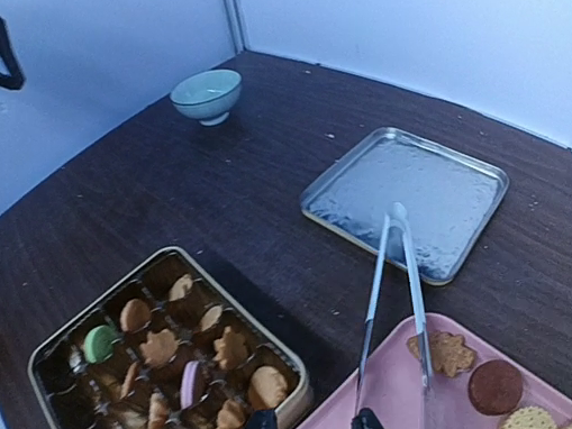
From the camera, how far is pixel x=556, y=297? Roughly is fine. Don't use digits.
twenty-nine centimetres

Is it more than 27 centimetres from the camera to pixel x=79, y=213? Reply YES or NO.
YES

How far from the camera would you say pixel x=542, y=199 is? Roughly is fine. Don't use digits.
thirty-seven centimetres

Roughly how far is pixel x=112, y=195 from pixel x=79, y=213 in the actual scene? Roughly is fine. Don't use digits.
six centimetres

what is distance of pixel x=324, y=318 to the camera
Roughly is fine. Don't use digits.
thirty-two centimetres

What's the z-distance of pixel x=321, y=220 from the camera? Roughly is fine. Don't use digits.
forty centimetres

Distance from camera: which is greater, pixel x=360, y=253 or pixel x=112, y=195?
pixel x=112, y=195

